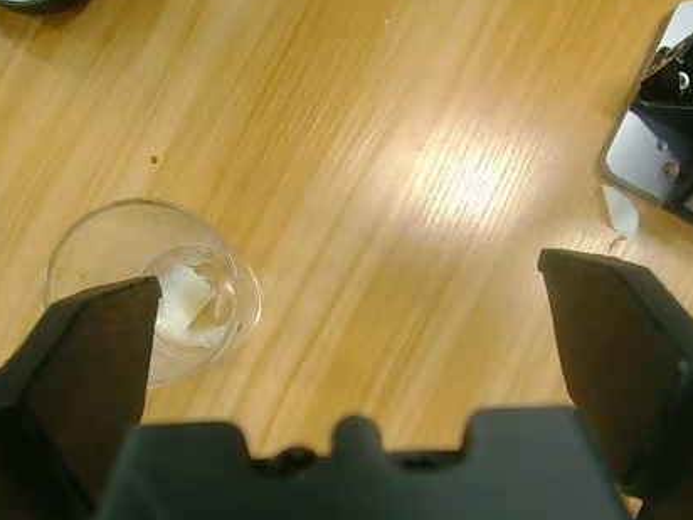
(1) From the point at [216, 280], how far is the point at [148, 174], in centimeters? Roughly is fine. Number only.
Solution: 7
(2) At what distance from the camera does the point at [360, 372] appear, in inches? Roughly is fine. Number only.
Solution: 11
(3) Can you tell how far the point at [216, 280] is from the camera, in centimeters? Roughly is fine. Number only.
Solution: 27
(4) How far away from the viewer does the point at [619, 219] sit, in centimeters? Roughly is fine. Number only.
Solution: 28
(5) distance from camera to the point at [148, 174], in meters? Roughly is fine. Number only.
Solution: 0.28
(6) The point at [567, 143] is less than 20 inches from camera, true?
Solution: Yep
